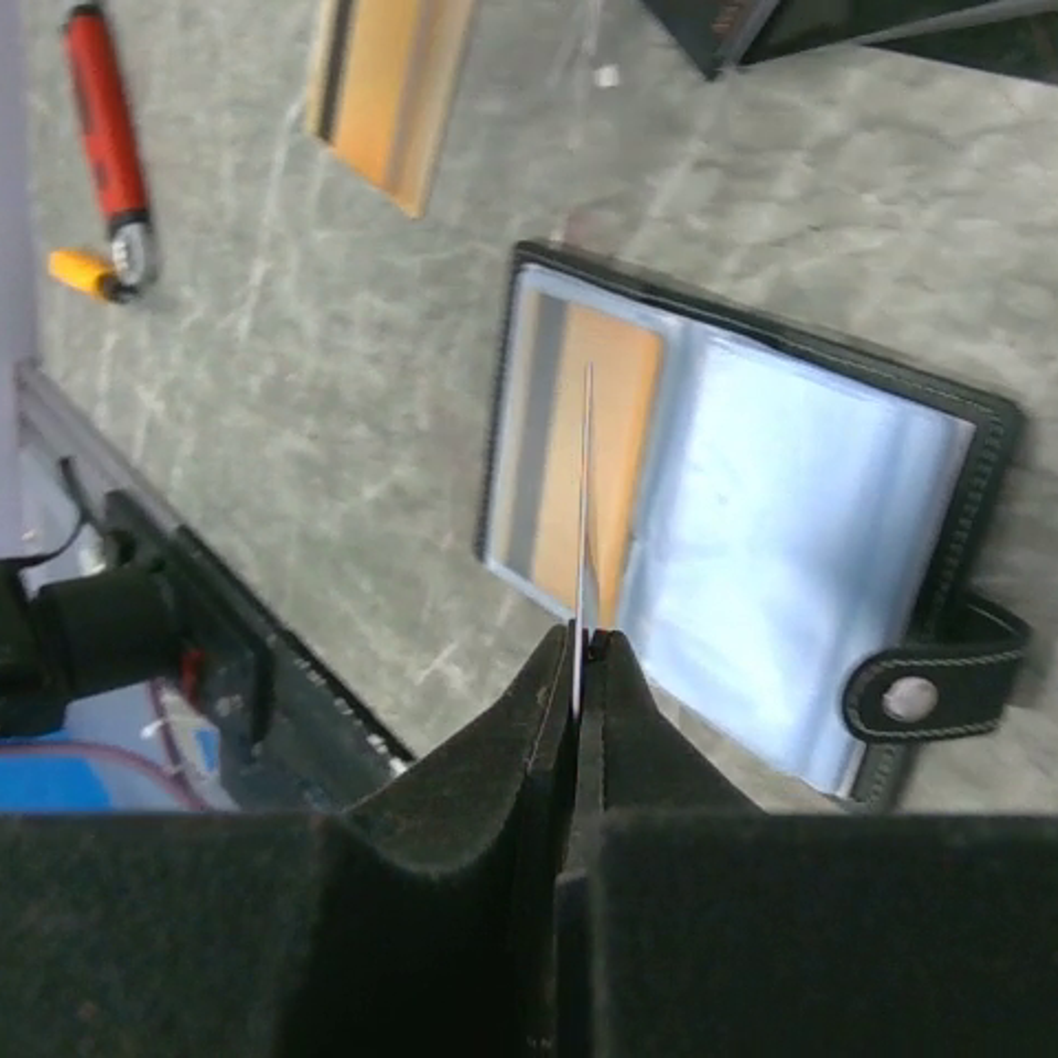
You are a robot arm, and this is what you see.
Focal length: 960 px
Question: Judging by the image, how wide do you think the card holder is in mm? Roughly is fine. Leave out the unit.
Answer: 101

Question: Is the card holder or is the orange-gold credit card near (402, 71) the farther one from the camera?
Answer: orange-gold credit card

